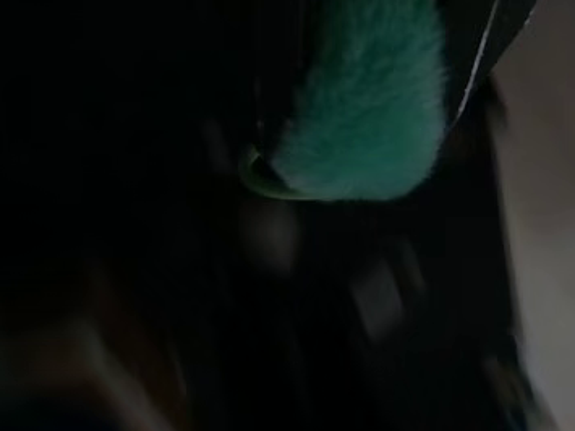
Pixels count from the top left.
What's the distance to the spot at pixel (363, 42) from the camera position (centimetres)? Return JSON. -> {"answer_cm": 6.9}
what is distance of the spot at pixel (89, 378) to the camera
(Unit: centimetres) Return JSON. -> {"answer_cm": 82.9}
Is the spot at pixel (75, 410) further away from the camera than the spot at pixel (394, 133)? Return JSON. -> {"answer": true}
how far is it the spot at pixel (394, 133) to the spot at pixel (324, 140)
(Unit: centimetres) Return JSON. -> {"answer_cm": 0.9}
